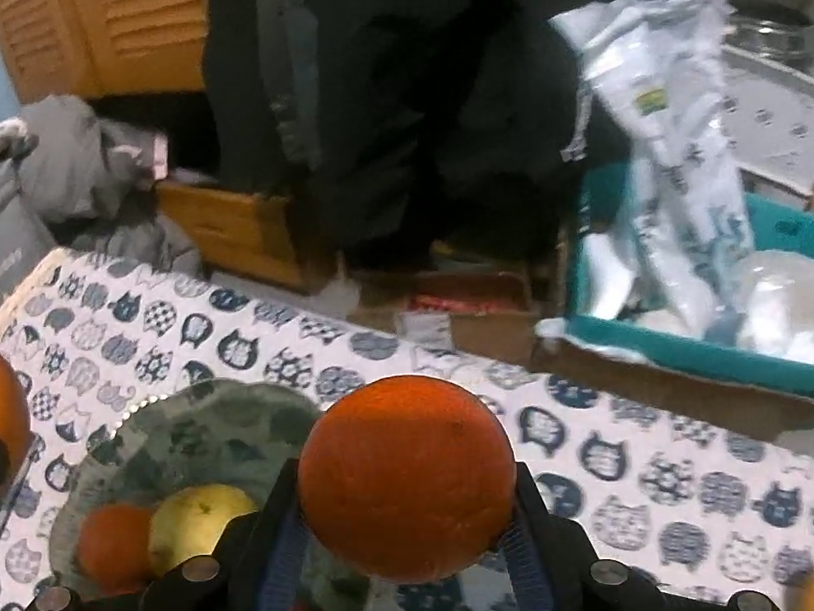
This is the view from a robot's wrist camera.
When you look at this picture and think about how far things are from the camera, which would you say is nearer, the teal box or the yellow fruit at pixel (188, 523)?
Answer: The yellow fruit
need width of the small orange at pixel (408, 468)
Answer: 4.4 cm
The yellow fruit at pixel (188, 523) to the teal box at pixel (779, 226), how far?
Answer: 73.0 cm
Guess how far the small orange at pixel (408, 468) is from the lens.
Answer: 9.1 cm
